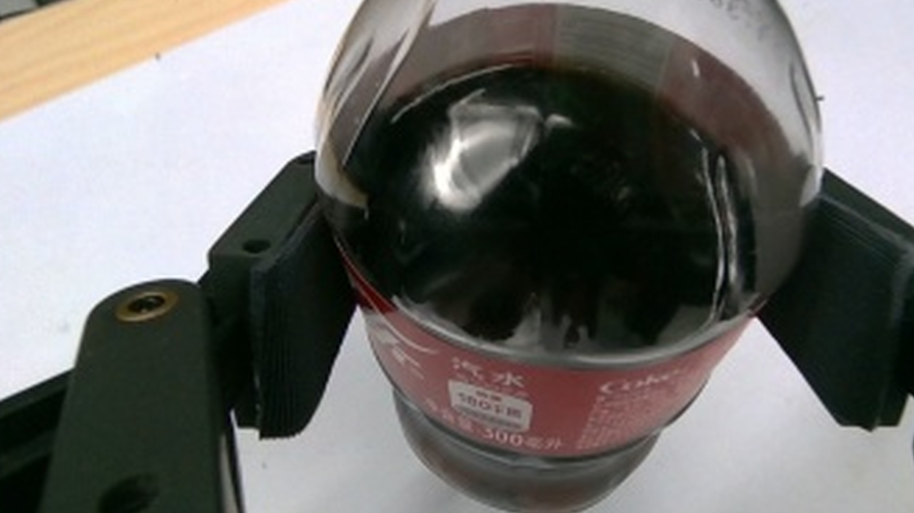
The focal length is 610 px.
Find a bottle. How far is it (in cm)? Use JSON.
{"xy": [567, 168], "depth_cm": 6.4}
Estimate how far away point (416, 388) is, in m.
0.082
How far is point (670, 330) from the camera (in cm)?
6.7
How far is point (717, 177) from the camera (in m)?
0.067
